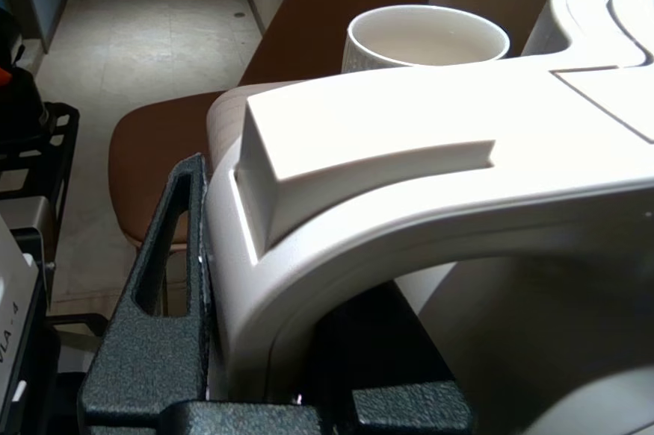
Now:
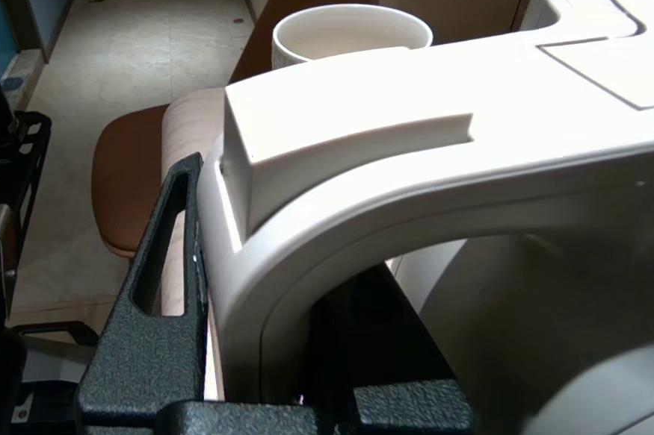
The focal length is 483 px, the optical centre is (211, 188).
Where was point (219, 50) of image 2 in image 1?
[220, 44]
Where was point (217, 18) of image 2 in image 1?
[217, 11]
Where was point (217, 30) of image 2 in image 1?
[218, 24]
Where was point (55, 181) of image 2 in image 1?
hidden
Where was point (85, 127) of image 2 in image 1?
[87, 118]
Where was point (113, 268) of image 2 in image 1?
[120, 262]
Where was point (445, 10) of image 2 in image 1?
[495, 12]
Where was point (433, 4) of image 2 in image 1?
[484, 6]
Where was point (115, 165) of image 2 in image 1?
[135, 158]
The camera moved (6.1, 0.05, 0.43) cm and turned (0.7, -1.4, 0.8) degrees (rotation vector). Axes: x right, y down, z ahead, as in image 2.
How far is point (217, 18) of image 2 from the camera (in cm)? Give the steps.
In image 1: (217, 11)
Lens distortion: small
Without the rotation = (217, 11) rotated by (-0.7, 1.4, -0.8) degrees = (226, 17)
Disparity in x = 226 - 217 = 9 px, too small to triangulate
Estimated depth ≈ 301.9 cm
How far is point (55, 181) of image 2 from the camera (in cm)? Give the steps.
In image 1: hidden, so can't triangulate
Estimated depth ≈ 179.5 cm
